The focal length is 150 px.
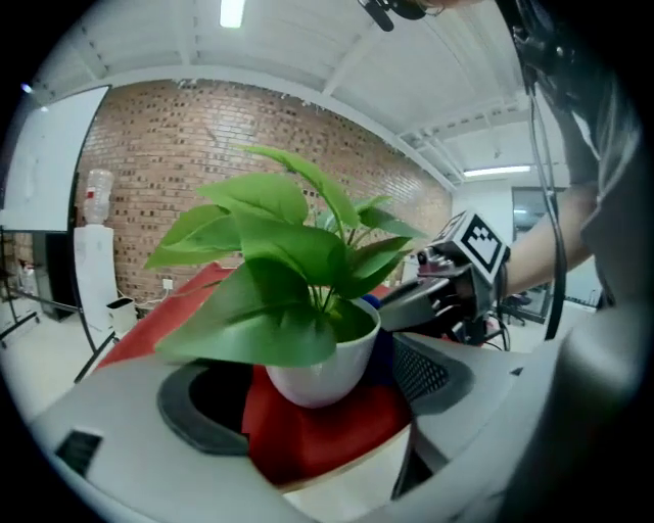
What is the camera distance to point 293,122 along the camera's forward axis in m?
1.688

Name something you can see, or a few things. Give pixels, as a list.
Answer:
- white flower pot (325, 369)

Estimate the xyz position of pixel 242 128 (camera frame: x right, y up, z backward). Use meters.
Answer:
(-1.053, 1.591, -1.426)

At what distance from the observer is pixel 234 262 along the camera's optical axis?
1644mm

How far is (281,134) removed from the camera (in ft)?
5.425

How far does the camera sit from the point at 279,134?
5.386ft

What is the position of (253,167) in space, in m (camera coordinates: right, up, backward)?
(-0.885, 1.077, -1.583)

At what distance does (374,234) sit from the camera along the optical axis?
101.14 inches

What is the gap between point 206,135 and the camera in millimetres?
1255

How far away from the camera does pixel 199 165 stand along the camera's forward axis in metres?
1.304

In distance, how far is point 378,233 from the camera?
8.555 feet
